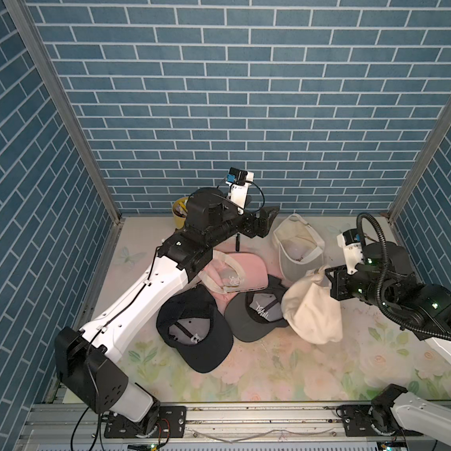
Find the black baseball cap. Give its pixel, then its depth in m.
(217, 336), 0.879 m
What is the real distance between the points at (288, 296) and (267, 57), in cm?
65.8
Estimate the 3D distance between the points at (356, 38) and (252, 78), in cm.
29.1
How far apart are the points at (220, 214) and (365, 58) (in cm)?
65.1
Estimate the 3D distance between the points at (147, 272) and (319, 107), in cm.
74.5
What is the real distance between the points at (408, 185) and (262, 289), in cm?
71.4
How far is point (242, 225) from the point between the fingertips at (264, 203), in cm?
10.7
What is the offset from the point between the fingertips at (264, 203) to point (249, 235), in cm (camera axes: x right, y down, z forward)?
-4.0, 8.0, -6.2
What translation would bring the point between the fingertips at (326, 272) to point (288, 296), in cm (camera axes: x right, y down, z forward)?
-8.1, 7.2, 7.1
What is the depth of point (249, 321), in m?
0.924
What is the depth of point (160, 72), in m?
0.834
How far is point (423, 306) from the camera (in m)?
0.450
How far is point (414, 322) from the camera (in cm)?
45.3
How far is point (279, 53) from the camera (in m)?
0.796
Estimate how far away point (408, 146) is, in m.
1.024
